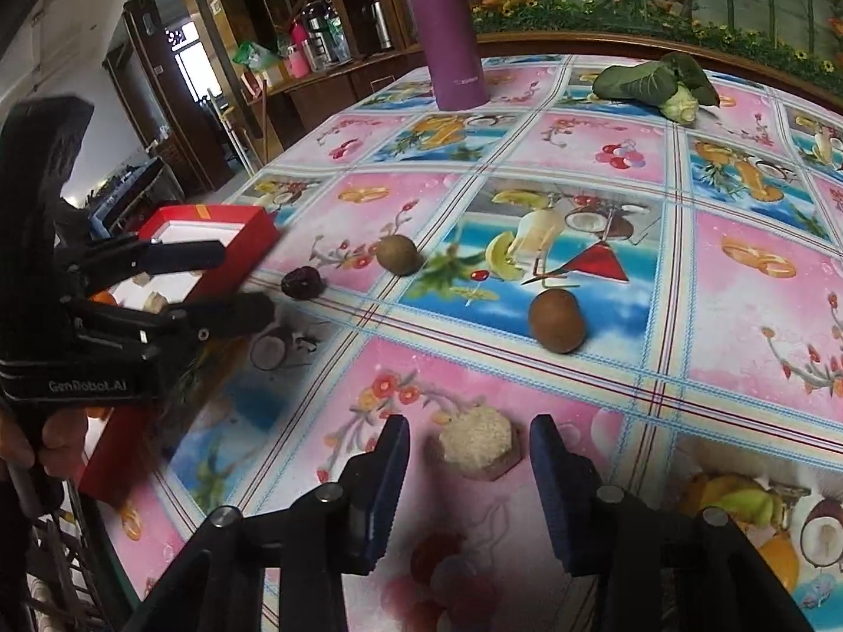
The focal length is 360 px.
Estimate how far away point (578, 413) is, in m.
0.134
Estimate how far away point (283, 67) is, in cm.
131.3
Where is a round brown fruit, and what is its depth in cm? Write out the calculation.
Location: (555, 316)
Edge pixels: (545, 291), (566, 353)
Apparent size = √((566 - 545)² + (353 - 291)²) = 65 px
Real size ≈ 2.7 cm
Distance = focal length × real size / apparent size = 360 × 2.7 / 65 = 15.0 cm
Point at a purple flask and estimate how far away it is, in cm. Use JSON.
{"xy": [457, 79], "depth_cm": 33.6}
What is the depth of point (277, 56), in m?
1.282
